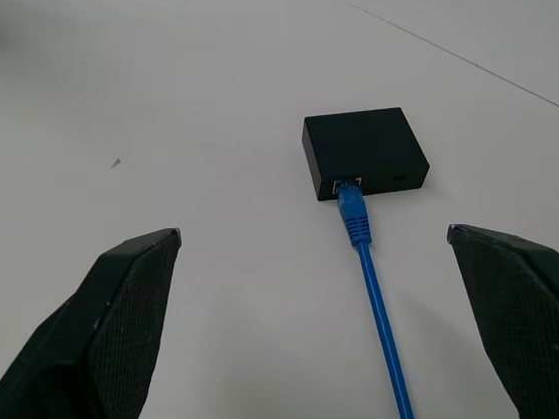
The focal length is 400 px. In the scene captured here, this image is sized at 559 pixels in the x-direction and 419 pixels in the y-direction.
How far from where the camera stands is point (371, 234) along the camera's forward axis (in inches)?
7.38

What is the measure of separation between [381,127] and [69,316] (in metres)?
0.180

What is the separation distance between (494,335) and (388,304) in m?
0.082

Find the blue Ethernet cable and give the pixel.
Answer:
[376,310]

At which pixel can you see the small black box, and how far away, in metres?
[366, 152], 0.197 metres

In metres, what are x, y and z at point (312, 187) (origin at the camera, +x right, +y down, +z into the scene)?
(0.017, -0.011, 0.205)

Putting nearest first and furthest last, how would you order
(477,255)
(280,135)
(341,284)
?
(477,255) < (341,284) < (280,135)

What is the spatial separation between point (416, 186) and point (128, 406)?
0.556 ft

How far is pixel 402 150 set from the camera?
0.198 m

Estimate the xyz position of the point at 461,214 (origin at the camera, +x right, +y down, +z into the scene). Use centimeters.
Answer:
(8.9, 0.2, 19.4)

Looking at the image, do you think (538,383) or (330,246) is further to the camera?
(330,246)

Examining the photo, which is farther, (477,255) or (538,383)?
(477,255)

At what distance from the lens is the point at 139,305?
74mm

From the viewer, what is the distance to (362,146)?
7.84 inches

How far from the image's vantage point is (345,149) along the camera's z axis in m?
0.198

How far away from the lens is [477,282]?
0.294 feet

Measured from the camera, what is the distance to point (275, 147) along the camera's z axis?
8.68 inches

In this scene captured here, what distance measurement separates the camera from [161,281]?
0.292ft
